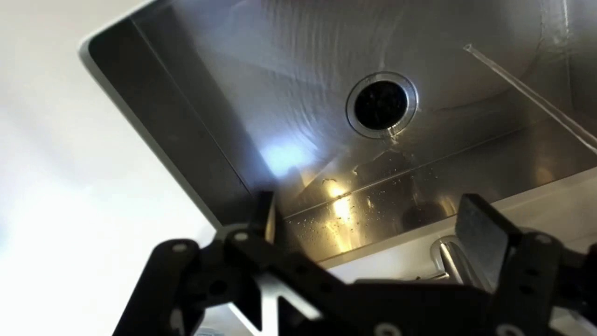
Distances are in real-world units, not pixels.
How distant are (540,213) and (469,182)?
6.40 inches

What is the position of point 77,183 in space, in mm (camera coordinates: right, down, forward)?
(-281, 17, 431)

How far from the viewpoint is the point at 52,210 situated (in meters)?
0.46

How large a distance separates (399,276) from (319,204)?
0.665ft

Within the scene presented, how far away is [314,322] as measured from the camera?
7.9 centimetres

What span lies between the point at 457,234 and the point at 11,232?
0.57 meters

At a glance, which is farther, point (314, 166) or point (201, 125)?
point (314, 166)

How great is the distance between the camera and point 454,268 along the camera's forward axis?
44.4cm

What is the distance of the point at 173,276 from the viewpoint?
0.311 feet

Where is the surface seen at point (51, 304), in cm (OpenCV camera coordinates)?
(-40.6, 21.9, 55.7)

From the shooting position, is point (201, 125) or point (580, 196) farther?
point (201, 125)

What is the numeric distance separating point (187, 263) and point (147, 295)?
0.050 feet

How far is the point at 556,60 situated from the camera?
1.711ft

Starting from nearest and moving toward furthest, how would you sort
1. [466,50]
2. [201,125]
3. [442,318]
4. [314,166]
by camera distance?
[442,318] → [466,50] → [201,125] → [314,166]

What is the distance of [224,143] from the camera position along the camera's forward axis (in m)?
0.59

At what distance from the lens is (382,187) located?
2.085 ft

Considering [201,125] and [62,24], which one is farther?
[201,125]

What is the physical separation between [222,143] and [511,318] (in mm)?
555

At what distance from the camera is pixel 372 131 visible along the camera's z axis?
584 millimetres

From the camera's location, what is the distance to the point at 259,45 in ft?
1.68

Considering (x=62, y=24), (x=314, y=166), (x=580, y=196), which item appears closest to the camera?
(x=62, y=24)

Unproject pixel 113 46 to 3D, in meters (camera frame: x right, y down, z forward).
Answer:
(-0.228, -0.149, 0.415)

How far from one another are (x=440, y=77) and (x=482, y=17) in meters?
0.10
